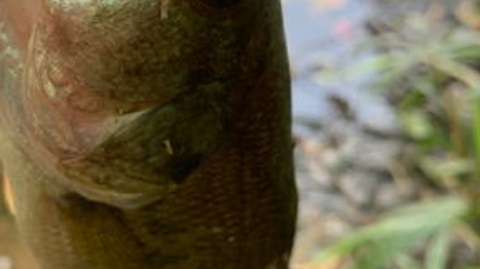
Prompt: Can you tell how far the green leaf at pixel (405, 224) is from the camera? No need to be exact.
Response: It's roughly 40 centimetres from the lens.

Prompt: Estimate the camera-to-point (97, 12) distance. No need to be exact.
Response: Around 16 centimetres.

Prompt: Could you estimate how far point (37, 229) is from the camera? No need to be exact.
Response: I'd estimate 20 centimetres.

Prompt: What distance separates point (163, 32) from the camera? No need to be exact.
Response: Point (163, 32) sits about 17 centimetres away.

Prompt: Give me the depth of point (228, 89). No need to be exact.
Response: 18 centimetres, roughly.

